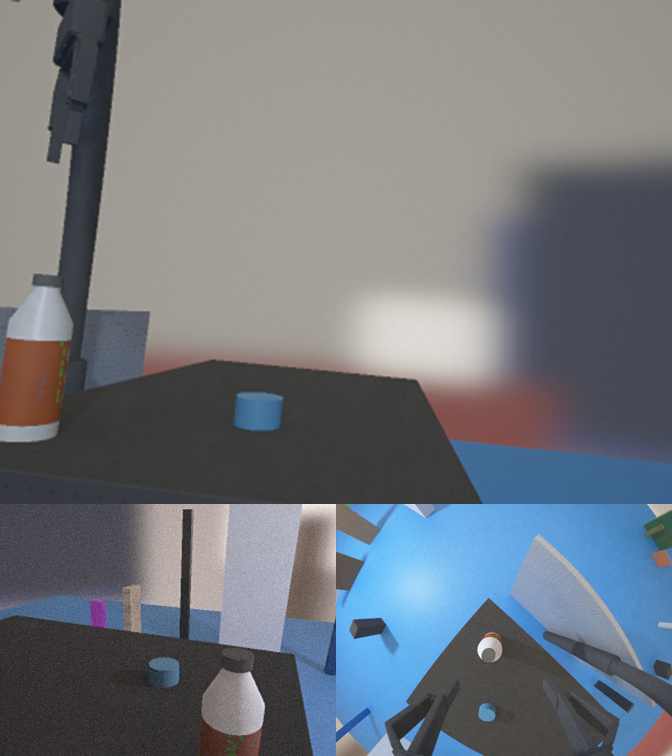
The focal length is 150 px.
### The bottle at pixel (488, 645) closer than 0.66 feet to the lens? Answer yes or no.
No

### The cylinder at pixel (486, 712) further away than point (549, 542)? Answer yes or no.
No

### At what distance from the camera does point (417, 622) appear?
4.6 feet

